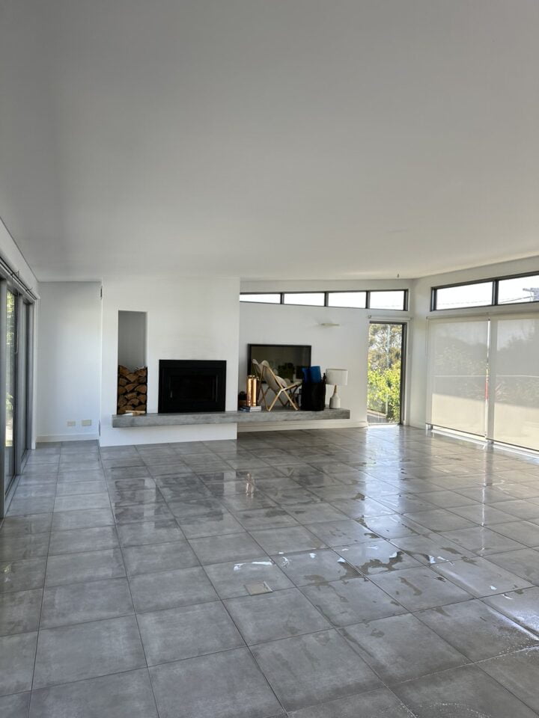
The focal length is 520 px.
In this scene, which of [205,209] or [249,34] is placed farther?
[205,209]

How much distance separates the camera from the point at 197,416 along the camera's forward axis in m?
7.75

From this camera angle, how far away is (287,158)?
2.81m

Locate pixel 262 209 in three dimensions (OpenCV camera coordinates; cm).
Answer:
(-5, -111, 387)

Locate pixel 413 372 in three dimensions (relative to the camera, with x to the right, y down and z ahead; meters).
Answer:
(2.87, 0.26, 10.43)

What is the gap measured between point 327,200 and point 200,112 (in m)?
1.64

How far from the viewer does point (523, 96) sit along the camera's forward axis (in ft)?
7.00

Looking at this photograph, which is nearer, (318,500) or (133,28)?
(133,28)

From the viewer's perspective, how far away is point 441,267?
332 inches

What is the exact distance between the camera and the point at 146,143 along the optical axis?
2.52 meters

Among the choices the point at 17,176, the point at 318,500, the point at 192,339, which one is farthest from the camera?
the point at 192,339

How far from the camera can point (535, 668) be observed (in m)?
2.54

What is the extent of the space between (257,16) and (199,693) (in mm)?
2592

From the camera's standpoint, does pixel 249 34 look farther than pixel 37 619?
No

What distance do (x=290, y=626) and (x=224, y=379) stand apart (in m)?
5.52

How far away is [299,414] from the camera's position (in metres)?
8.55

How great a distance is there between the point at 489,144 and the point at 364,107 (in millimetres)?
882

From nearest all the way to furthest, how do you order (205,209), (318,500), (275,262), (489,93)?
(489,93) → (205,209) → (318,500) → (275,262)

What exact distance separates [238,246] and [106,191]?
2214 millimetres

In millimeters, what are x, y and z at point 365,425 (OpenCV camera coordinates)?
(1890, 1317, 10305)

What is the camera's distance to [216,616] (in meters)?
2.96

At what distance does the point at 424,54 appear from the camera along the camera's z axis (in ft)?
5.82

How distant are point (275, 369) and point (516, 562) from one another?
6.12m
